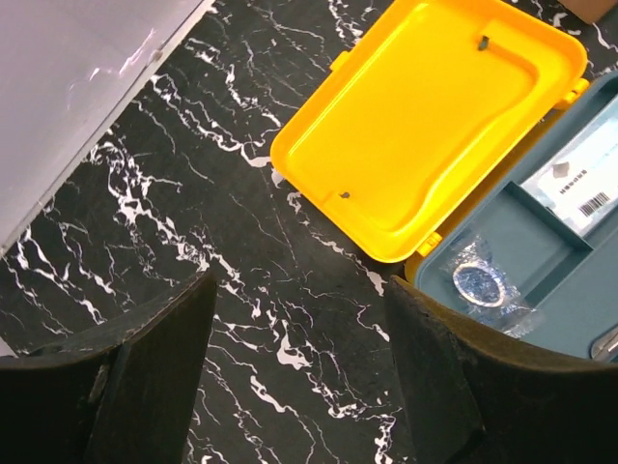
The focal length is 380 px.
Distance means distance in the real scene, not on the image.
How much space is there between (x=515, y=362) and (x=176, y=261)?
419 mm

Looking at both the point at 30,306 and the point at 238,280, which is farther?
the point at 30,306

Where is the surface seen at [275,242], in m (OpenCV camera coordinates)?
(-0.029, 0.008, 0.423)

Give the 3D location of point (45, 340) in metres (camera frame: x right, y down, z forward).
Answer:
(-0.321, 0.133, 0.470)

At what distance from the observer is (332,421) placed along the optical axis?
0.410m

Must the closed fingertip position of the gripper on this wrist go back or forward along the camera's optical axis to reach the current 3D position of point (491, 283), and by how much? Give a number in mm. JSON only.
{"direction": "forward", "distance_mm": 122}

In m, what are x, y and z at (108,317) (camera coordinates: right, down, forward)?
(-0.234, 0.100, 0.456)

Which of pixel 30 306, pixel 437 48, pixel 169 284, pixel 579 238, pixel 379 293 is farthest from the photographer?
pixel 30 306

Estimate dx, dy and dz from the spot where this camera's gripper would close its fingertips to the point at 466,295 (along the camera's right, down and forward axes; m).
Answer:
(0.123, 0.026, 0.128)

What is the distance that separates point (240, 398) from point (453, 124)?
35.7 centimetres

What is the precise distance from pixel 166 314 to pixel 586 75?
1.498 feet

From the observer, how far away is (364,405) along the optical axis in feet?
1.329

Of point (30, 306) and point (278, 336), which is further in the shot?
point (30, 306)

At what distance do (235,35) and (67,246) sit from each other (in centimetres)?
32.7

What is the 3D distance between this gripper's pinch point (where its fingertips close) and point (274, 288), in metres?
0.278

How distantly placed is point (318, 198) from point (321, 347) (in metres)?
0.177

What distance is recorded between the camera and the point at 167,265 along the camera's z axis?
44.4cm

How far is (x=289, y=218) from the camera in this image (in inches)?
16.57

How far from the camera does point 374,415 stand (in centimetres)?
40.3

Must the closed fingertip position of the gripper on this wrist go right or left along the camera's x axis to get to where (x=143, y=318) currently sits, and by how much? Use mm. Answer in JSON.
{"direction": "left", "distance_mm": 40}

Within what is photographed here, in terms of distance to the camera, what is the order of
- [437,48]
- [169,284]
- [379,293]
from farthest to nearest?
[169,284], [379,293], [437,48]

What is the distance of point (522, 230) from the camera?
28.2cm

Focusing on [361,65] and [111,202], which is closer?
[361,65]

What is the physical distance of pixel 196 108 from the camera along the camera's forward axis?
0.440 metres

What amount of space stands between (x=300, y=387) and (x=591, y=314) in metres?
0.279

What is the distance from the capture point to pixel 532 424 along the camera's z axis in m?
0.055

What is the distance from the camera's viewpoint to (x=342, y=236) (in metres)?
0.411
